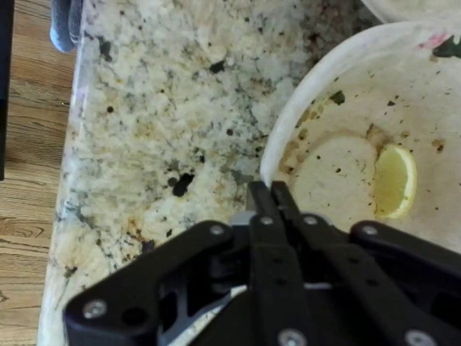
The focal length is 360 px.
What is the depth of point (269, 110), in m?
0.242
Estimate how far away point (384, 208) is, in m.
0.246
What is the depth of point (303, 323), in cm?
7.3
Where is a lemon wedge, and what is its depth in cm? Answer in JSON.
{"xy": [395, 182], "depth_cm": 24.0}
